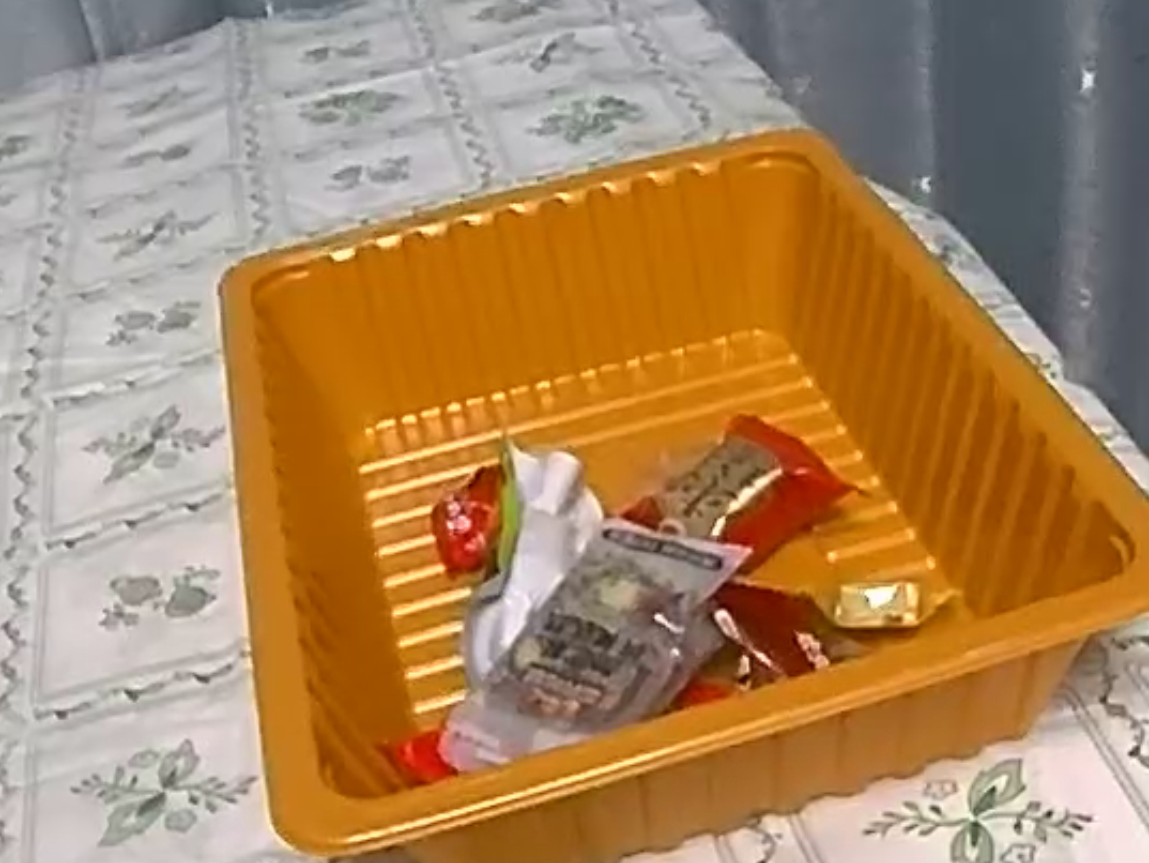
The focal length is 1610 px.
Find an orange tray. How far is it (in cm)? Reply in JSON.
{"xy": [647, 300], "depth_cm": 55.2}
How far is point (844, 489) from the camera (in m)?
0.46
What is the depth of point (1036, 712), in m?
0.40
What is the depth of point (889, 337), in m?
0.48
